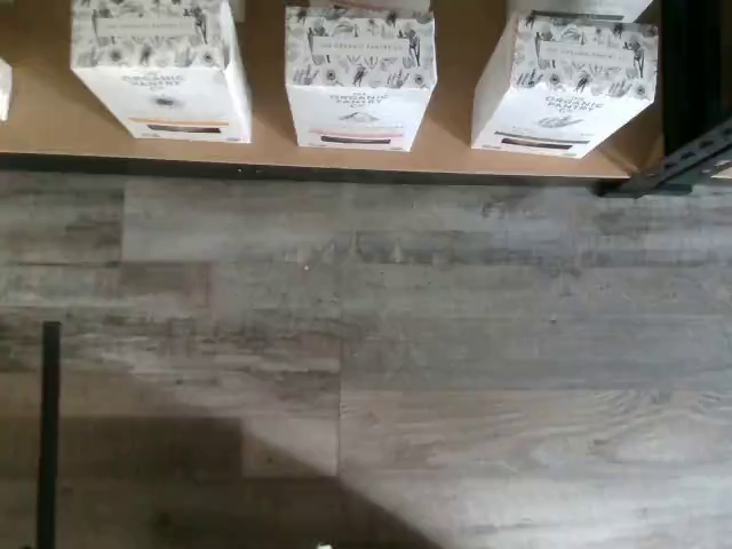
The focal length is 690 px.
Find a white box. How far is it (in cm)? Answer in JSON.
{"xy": [361, 68], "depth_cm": 55.3}
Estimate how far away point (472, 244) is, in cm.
80.3
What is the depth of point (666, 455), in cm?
79.0
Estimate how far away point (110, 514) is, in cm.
74.8
